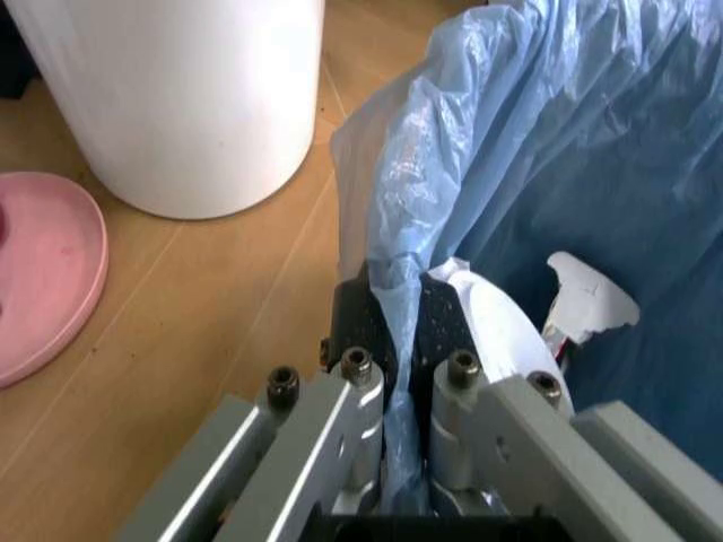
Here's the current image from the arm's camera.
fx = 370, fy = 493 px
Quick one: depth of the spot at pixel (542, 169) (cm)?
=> 18.7
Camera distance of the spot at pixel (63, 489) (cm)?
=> 33.9
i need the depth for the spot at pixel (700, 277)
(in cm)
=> 18.6
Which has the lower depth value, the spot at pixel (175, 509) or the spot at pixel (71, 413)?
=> spot at pixel (175, 509)
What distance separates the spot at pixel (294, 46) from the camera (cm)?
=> 40.1
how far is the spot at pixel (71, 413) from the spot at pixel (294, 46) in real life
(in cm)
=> 36.9
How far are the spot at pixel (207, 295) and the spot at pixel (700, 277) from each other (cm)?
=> 44.4
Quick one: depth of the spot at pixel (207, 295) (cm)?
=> 44.4
